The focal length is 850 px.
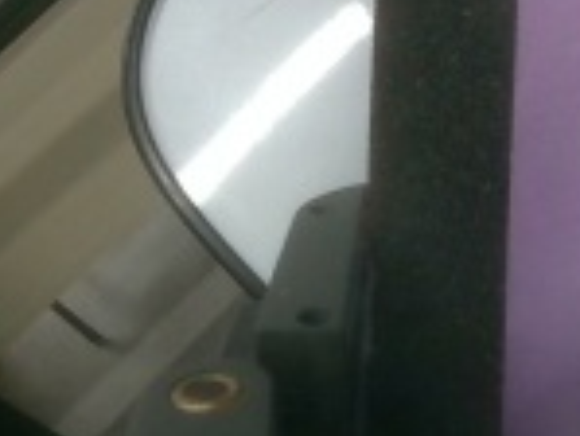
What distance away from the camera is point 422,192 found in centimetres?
8.7

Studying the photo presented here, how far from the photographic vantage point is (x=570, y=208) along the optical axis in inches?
3.32

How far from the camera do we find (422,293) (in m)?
0.086

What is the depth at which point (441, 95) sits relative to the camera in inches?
3.41

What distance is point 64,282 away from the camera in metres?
1.492

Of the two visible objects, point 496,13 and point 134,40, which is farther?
point 134,40

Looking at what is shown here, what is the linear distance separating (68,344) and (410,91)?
75.61 inches

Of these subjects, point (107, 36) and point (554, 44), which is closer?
point (554, 44)

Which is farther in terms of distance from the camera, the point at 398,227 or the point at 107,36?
the point at 107,36

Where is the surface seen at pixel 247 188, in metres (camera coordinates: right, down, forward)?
(-0.007, -0.005, 0.143)

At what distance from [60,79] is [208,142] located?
1.230 m

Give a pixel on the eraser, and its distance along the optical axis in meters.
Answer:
(507, 126), 0.085 meters

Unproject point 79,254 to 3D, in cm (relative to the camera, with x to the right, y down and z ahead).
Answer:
(-34.5, 6.1, 147.6)

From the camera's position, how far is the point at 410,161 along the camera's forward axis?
0.087 metres

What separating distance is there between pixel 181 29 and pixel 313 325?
82 millimetres

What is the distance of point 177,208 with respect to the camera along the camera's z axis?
146mm

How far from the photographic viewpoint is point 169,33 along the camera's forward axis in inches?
5.71
